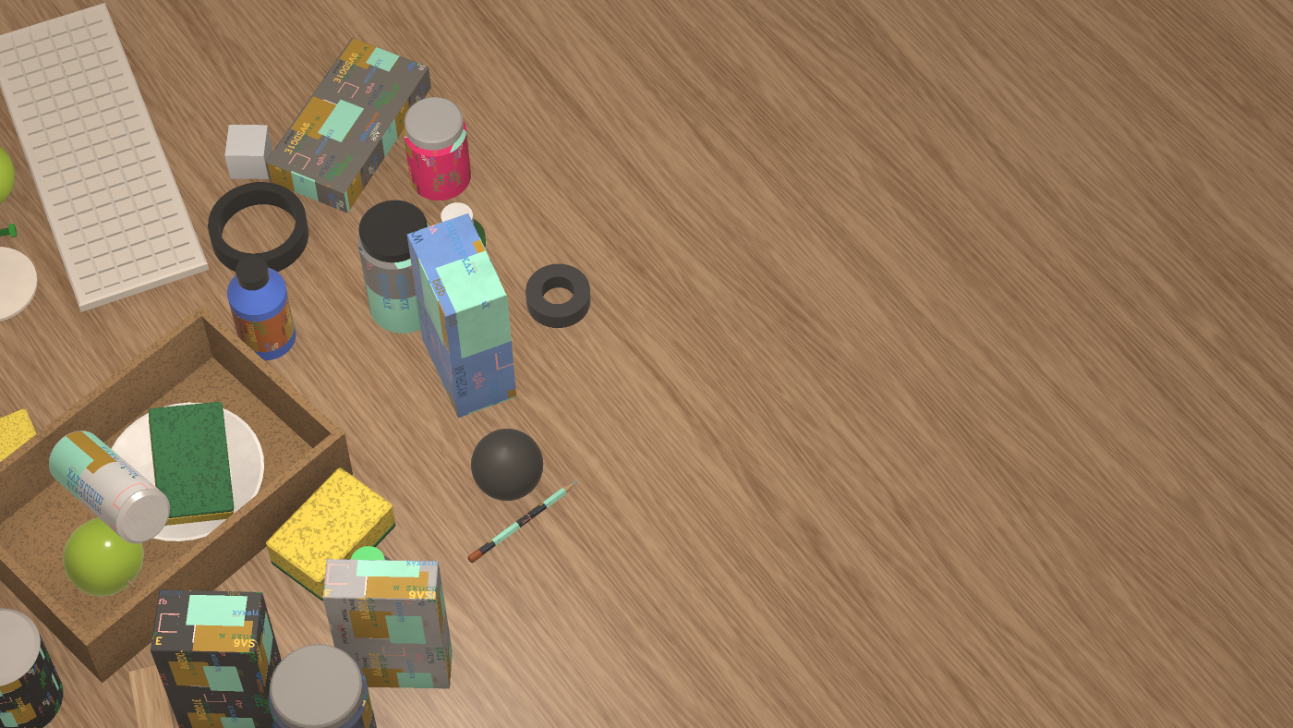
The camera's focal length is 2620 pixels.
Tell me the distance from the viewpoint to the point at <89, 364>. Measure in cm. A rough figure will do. approximately 251 centimeters
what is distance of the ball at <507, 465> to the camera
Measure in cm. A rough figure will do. approximately 238 centimeters
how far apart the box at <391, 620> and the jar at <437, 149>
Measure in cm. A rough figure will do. approximately 53 centimeters
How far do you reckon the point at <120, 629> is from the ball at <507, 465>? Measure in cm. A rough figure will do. approximately 37 centimeters
